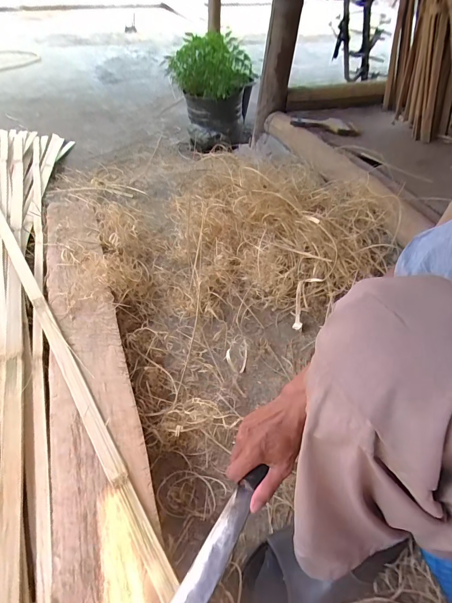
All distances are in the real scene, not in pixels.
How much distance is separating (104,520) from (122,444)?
0.317 ft

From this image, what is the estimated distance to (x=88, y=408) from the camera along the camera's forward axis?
53.4cm

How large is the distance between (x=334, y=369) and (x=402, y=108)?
4.431 feet

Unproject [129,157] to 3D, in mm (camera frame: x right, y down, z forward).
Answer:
(-390, -585, 1409)

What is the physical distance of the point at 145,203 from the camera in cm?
107.8

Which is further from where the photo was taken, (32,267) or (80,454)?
(32,267)

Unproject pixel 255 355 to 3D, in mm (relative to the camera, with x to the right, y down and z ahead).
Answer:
(62, 112, 721)

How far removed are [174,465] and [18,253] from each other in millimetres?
578

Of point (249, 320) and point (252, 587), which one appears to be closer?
point (252, 587)

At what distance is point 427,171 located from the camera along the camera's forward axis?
1.021 metres

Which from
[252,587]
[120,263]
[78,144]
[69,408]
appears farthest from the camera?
[78,144]

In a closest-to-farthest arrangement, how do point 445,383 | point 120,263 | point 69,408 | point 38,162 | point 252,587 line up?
1. point 445,383
2. point 252,587
3. point 69,408
4. point 120,263
5. point 38,162

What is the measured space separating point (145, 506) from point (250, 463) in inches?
5.78

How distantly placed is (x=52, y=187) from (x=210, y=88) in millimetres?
632

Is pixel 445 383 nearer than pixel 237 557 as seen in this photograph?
Yes

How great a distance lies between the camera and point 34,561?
0.435 m

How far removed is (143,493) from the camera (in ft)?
1.494

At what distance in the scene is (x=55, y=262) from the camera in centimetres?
75.7

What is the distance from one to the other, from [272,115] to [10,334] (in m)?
1.013

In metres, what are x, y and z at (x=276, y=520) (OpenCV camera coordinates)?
(0.077, 0.335, 0.531)

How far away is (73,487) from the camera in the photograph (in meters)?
0.457

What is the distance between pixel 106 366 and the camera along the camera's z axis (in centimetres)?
60.0

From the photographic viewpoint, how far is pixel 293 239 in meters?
0.855
